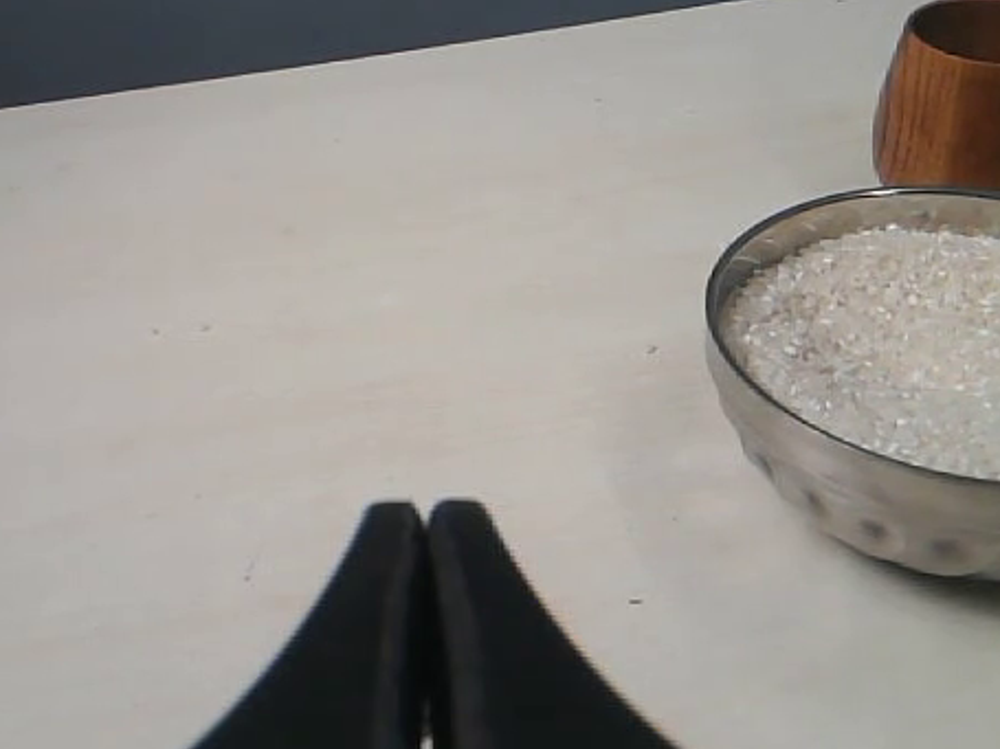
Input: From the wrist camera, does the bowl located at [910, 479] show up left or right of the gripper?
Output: Right.
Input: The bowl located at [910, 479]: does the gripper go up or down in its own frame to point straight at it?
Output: Down.
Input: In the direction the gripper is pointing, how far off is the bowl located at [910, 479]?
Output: 0.13 m.
